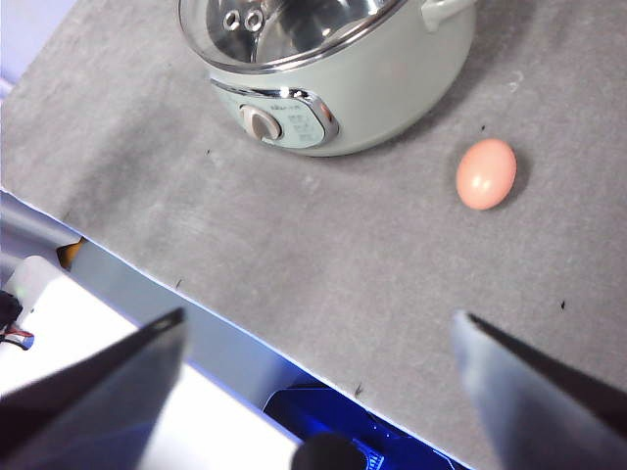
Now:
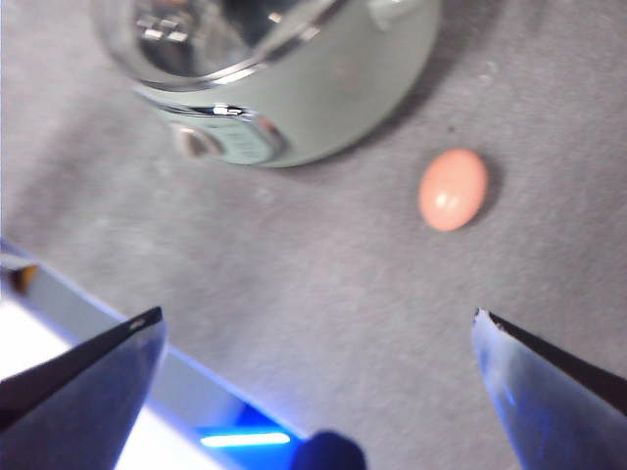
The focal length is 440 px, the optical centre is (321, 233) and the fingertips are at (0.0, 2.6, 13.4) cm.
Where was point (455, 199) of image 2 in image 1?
[488, 182]
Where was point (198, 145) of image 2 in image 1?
[261, 126]
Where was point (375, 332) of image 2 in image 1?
[413, 299]
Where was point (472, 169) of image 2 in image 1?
[504, 156]
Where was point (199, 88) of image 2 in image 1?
[267, 72]
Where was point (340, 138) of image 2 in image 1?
[385, 129]
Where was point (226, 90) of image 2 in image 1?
[291, 75]
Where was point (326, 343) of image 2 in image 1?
[366, 309]
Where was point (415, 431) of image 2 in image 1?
[450, 384]
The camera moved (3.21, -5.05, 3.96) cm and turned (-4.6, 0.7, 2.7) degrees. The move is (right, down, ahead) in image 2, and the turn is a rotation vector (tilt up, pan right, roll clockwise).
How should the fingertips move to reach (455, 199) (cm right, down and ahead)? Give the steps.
Match in image 1: (488, 182)
Lens distortion: small
With the camera's turn undone = (488, 182) rotated by (4.6, -0.7, -2.7) degrees = (481, 138)
Disparity in y = 138 - 199 = -61 px
Pixels from centre = 138 - 233 = -95 px
Depth = (focal length × move down - pixels from centre × move ahead) / disparity = (440 × (-5.05) - (-95) × 3.96) / (-61) = (-2222 - (-376.2)) / (-61) = -1845.8 / (-61) = 30.3 cm
Right of the camera = (x - centre x) × depth / focal length = (455 - 321) × 30.3 / 440 = 9.2 cm
Down from the camera = (y - centre y) × depth / focal length = (199 - 233) × 30.3 / 440 = -2.3 cm
Offset = (right, down, depth) - fingertips = (9.2, -2.3, 30.3) - (0.0, 2.6, 13.4) = (9.2, -4.9, 16.9) cm
Between the fingers? no
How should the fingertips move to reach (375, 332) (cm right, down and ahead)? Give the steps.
Match in image 1: (413, 299)
Lens distortion: small
With the camera's turn undone = (413, 299) rotated by (4.6, -0.7, -2.7) degrees = (409, 259)
Disparity in y = 259 - 332 = -73 px
Pixels from centre = 259 - 233 = 26 px
Depth = (focal length × move down - pixels from centre × move ahead) / disparity = (440 × (-5.05) - 26 × 3.96) / (-73) = (-2222 - 102.96) / (-73) = -2324.96 / (-73) = 31.8 cm
Right of the camera = (x - centre x) × depth / focal length = (375 - 321) × 31.8 / 440 = 3.9 cm
Down from the camera = (y - centre y) × depth / focal length = (332 - 233) × 31.8 / 440 = 7.2 cm
Offset = (right, down, depth) - fingertips = (3.9, 7.2, 31.8) - (0.0, 2.6, 13.4) = (3.9, 4.6, 18.4) cm
Between the fingers? no
